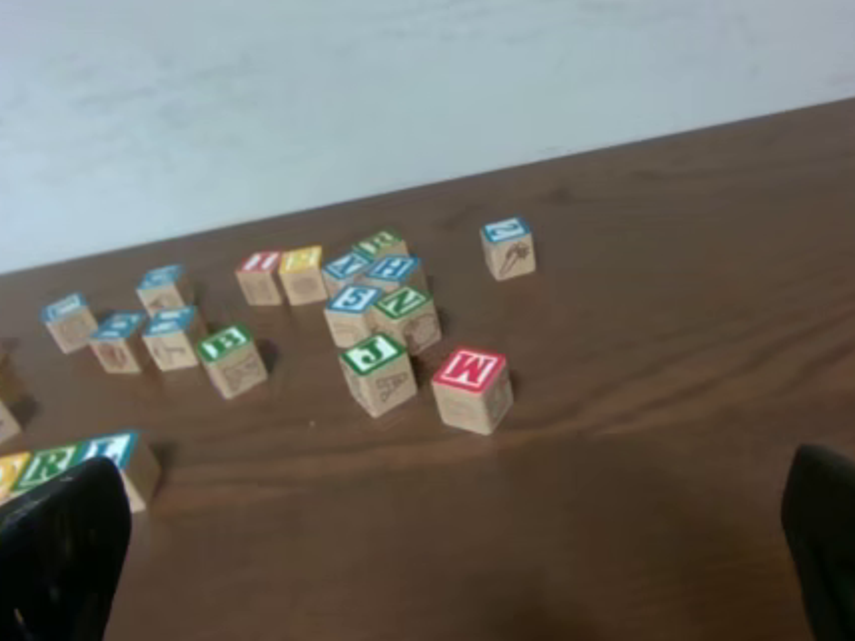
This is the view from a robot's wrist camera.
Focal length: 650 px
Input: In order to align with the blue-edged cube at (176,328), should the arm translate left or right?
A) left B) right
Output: A
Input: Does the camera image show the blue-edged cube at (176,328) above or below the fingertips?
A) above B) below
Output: A
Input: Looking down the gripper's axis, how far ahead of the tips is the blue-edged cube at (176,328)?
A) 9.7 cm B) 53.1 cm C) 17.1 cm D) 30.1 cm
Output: D
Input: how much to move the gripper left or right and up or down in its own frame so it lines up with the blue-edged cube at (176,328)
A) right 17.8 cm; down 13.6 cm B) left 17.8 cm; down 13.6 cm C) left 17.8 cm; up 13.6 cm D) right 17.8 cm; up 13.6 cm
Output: B
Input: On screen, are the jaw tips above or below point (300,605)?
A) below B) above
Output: B
